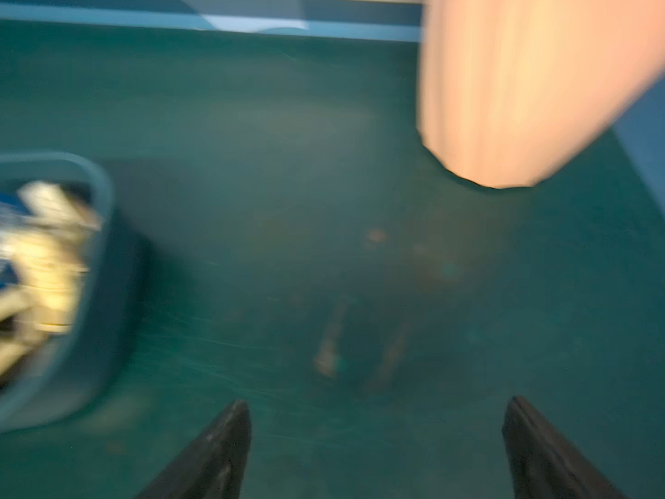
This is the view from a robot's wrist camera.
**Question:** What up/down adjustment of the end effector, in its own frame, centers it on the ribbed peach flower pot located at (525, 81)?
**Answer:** 9.1 centimeters up.

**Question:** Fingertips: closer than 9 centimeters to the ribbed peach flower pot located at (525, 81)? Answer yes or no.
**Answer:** No.

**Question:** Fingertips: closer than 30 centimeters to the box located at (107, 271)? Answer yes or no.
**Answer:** Yes.

